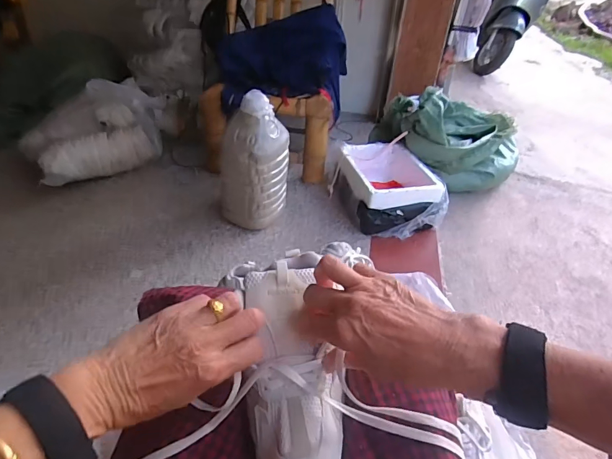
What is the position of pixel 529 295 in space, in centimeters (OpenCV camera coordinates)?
(65.1, 19.3, 115.9)

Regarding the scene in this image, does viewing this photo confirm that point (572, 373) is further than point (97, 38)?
No

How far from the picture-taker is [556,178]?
1795 mm

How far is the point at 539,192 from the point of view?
1.634 meters

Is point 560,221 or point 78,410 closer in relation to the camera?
point 78,410

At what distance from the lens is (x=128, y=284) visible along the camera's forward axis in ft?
3.472

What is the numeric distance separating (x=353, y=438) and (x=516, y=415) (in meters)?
0.157

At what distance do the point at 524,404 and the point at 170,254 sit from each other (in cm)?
105.3

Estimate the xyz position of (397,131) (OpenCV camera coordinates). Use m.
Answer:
(0.339, -0.366, 1.480)

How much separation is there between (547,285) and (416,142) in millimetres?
614

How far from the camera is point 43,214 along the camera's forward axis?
4.217 ft

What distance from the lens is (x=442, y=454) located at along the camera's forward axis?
1.132ft

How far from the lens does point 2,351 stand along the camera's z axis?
2.869ft

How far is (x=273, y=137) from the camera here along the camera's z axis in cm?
112.0

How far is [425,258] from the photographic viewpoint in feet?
3.968

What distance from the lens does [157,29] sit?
1561mm

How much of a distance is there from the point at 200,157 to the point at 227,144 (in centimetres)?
48.7

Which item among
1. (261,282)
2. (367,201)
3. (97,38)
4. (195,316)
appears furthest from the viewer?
(97,38)

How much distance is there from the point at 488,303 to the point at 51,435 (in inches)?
43.09

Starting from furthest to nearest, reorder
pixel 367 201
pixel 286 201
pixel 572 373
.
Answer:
1. pixel 286 201
2. pixel 367 201
3. pixel 572 373

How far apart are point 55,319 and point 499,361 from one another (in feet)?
3.326

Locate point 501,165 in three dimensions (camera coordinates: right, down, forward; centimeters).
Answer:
(71.6, -23.2, 145.3)

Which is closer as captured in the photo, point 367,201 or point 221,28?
point 367,201
